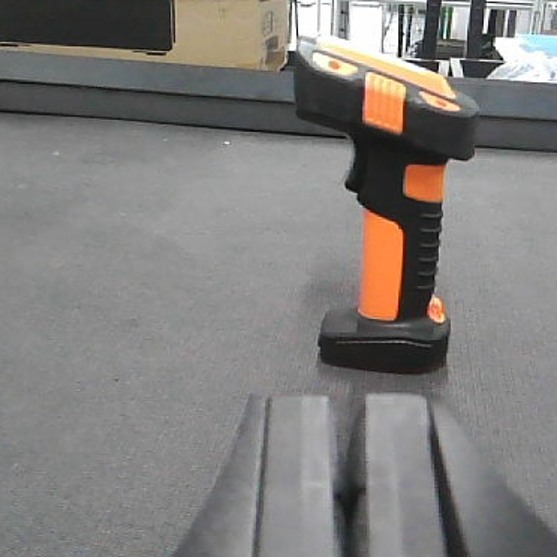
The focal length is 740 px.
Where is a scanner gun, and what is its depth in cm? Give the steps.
Pixel: (390, 199)
Edges: (384, 56), (384, 370)
Apparent size = 370 − 56 = 314 px
Real size ≈ 18.0 cm
Distance = focal length × real size ÷ apparent size = 740 × 18.0 ÷ 314 = 42.4 cm
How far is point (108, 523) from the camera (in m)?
0.321
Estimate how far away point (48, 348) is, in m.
0.451
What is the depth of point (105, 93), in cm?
95.7
